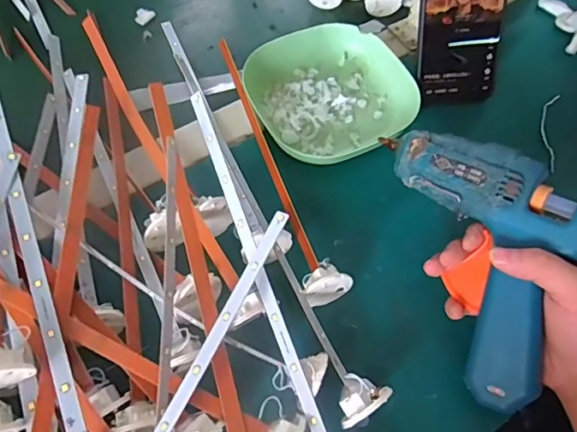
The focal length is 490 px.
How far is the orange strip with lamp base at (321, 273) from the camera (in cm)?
41.3
